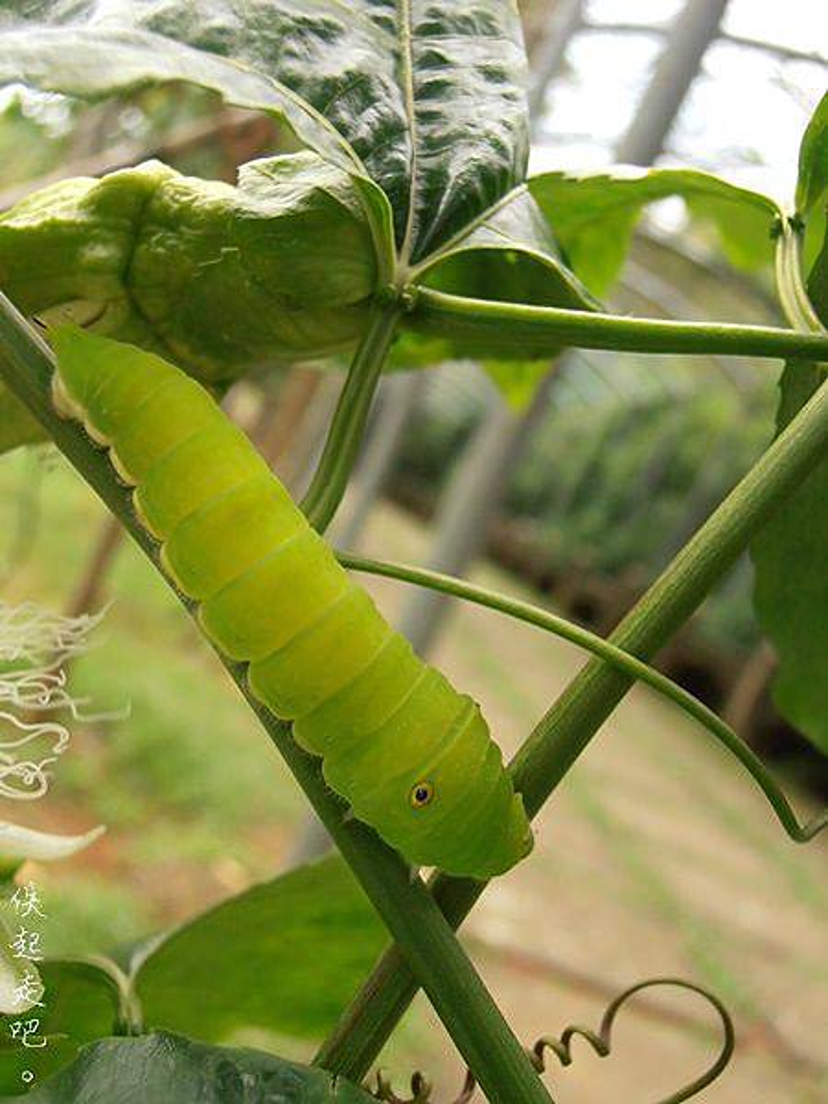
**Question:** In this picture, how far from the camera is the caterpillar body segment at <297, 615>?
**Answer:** roughly 140 mm

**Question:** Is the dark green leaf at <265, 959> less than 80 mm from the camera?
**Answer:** no

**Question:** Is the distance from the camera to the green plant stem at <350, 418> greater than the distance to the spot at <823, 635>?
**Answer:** no

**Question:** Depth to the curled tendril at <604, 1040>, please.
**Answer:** roughly 157 mm

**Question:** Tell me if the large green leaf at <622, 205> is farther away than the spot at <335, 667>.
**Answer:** yes

